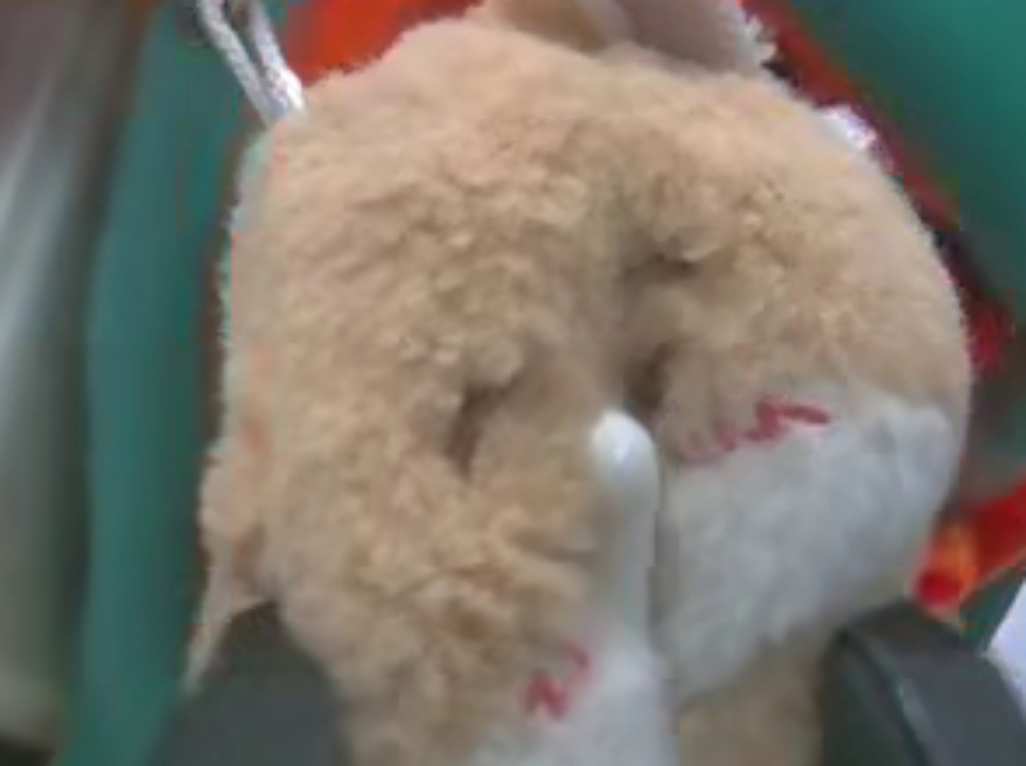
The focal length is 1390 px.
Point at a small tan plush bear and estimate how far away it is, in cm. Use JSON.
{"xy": [597, 379], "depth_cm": 7.9}
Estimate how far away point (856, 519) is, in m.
0.079
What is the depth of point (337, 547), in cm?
7.6
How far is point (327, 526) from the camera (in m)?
0.076
